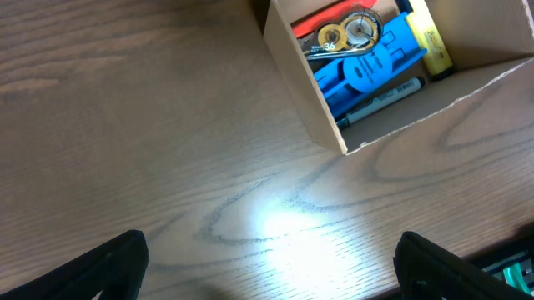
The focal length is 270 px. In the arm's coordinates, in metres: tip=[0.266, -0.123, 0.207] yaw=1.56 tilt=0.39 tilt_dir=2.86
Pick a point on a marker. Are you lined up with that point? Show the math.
Marker: pixel (414, 84)
Going straight down, the gripper lands at: (247, 163)
Error right in the image ~ 0.186 m
Error up in the image ~ 0.092 m
Image right, in the arm's axes = (cos(yaw), sin(yaw)) = (cos(1.56), sin(1.56)) = (0.011, 1.000)
Image up, in the arm's axes = (-sin(yaw), cos(yaw)) = (-1.000, 0.011)
Move = error right * image right + error up * image up = 0.186 * (0.011, 1.000) + 0.092 * (-1.000, 0.011) = (-0.090, 0.187) m
Target = tip + move = (0.266, -0.123) + (-0.090, 0.187) = (0.176, 0.064) m
Length of the move = sqrt((-0.090)**2 + 0.187**2) = 0.208 m
Lined up (within 0.02 m)? 0.208 >= 0.02, so no
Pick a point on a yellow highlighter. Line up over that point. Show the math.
Yellow highlighter: pixel (436, 58)
Going straight down, the gripper lands at: (247, 163)
Error right in the image ~ 0.208 m
Error up in the image ~ 0.120 m
Image right, in the arm's axes = (cos(yaw), sin(yaw)) = (cos(1.56), sin(1.56)) = (0.011, 1.000)
Image up, in the arm's axes = (-sin(yaw), cos(yaw)) = (-1.000, 0.011)
Move = error right * image right + error up * image up = 0.208 * (0.011, 1.000) + 0.120 * (-1.000, 0.011) = (-0.118, 0.209) m
Target = tip + move = (0.266, -0.123) + (-0.118, 0.209) = (0.148, 0.086) m
Length of the move = sqrt((-0.118)**2 + 0.209**2) = 0.240 m
Lined up before moving (within 0.02 m)? 0.240 >= 0.02, so no
